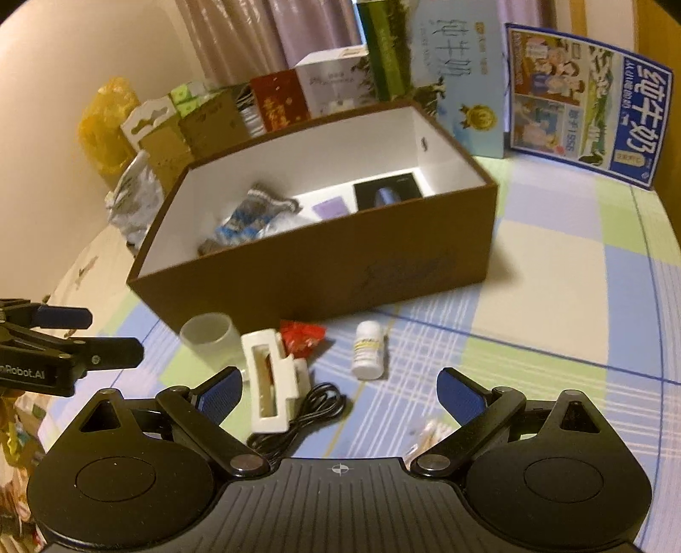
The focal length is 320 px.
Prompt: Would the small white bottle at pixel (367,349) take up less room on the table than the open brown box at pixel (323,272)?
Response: yes

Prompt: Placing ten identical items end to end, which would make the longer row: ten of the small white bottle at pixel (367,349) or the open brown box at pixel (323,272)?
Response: the open brown box

